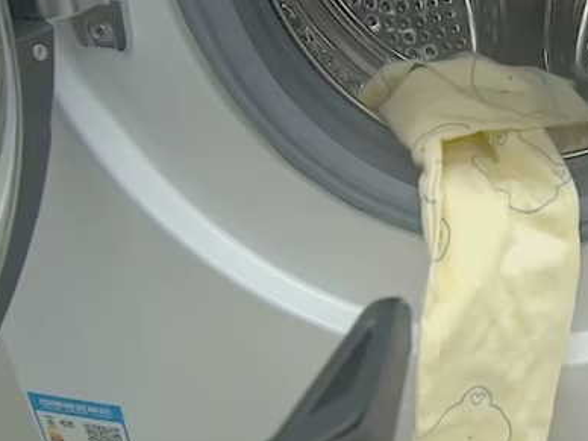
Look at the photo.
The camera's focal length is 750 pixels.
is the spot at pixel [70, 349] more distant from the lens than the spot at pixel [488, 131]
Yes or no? yes
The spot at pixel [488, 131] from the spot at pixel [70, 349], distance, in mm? 304 millimeters
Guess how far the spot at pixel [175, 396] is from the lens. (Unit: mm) 548 millimeters
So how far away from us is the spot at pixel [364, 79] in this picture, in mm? 463 millimeters
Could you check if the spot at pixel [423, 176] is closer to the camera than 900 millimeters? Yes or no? yes
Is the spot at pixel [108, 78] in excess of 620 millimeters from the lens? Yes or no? no
